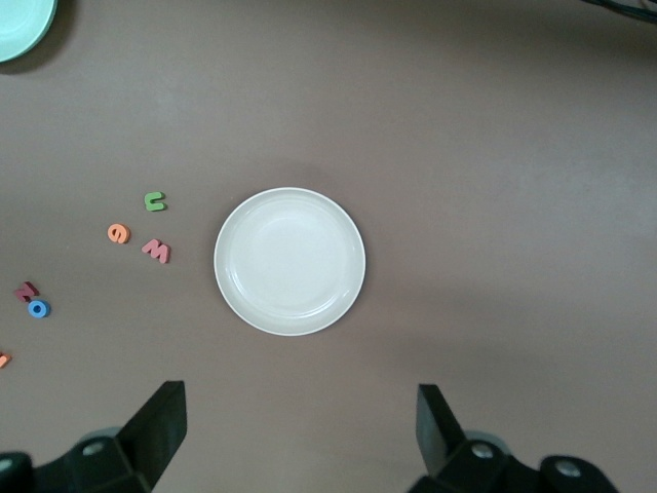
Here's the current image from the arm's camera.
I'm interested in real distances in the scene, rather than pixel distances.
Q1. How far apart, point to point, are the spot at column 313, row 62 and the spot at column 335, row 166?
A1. 13.5 centimeters

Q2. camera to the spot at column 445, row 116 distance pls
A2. 51.7 centimeters

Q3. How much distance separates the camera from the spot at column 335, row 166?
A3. 52.7 centimeters

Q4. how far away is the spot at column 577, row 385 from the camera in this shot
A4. 57.3 centimeters

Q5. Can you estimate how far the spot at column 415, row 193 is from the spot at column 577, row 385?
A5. 37.0 centimeters

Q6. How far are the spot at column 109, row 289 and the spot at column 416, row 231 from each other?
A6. 43.4 centimeters

